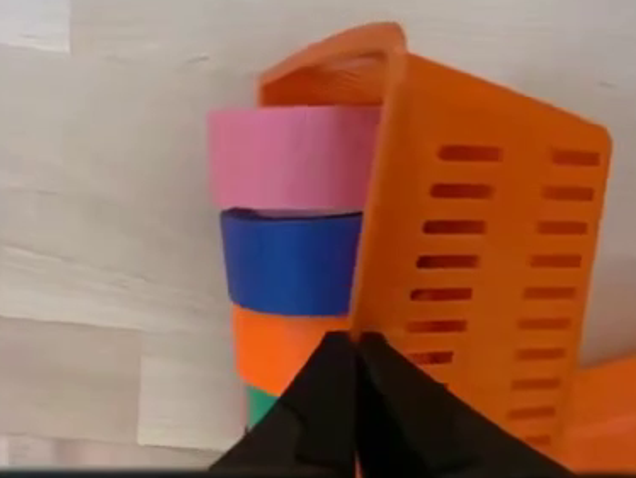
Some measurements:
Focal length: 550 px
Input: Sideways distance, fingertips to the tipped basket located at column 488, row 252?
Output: right 2.7 centimeters
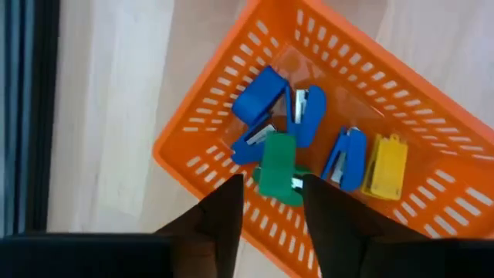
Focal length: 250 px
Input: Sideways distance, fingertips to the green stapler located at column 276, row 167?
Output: right 0.5 centimeters
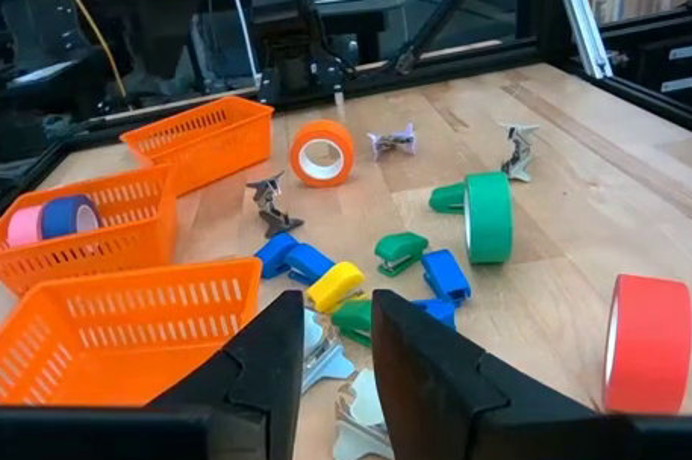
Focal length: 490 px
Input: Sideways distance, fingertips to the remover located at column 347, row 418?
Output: right 1.7 centimeters
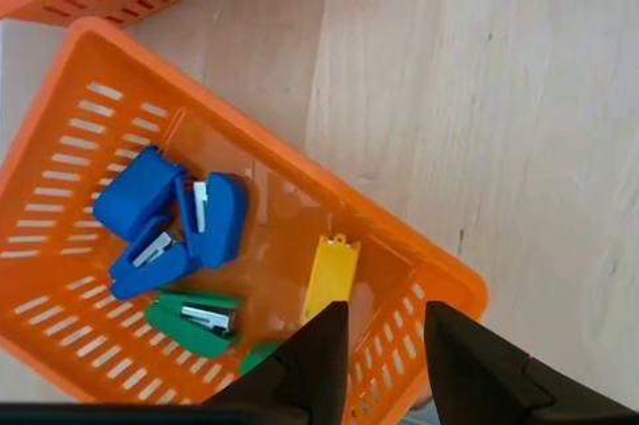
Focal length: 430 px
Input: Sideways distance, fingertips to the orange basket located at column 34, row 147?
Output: left 11.3 centimeters
